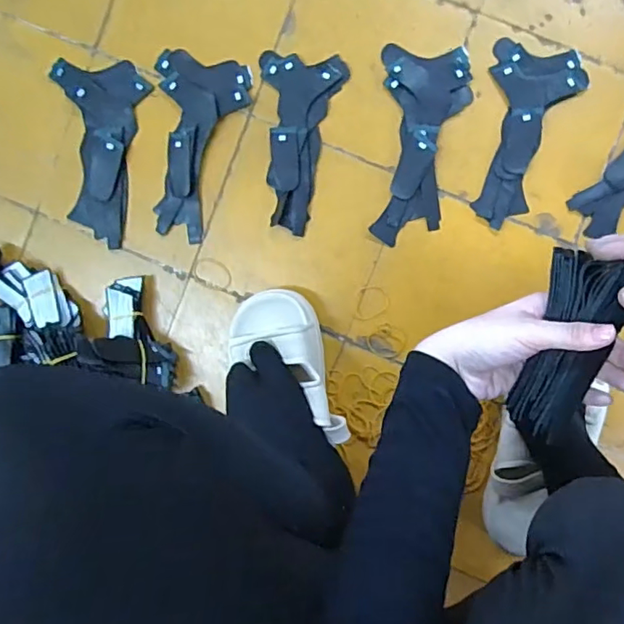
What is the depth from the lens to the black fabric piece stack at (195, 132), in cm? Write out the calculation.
Edge pixels: (195, 59), (193, 244)
Physical size parallel to the image plane ≈ 21.5 cm
Size in the image = √((195 - 193)² + (244 - 59)²) = 185 px
Focal length ≈ 550 px
Depth = focal length · physical size / size in the image = 550 · 21.5 / 185 = 63.9 cm
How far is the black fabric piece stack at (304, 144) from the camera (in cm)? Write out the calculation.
Edge pixels: (304, 62), (292, 234)
Physical size parallel to the image plane ≈ 19.6 cm
Size in the image = √((304 - 292)² + (234 - 62)²) = 172 px
Depth = focal length · physical size / size in the image = 550 · 19.6 / 172 = 62.7 cm
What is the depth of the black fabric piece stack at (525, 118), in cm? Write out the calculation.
Edge pixels: (521, 46), (492, 228)
Physical size parallel to the image plane ≈ 20.8 cm
Size in the image = √((521 - 492)² + (228 - 46)²) = 184 px
Depth = focal length · physical size / size in the image = 550 · 20.8 / 184 = 62.2 cm
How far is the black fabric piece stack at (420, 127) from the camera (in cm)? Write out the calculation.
Edge pixels: (400, 46), (387, 246)
Physical size parallel to the image plane ≈ 22.8 cm
Size in the image = √((400 - 387)² + (246 - 46)²) = 200 px
Depth = focal length · physical size / size in the image = 550 · 22.8 / 200 = 62.7 cm
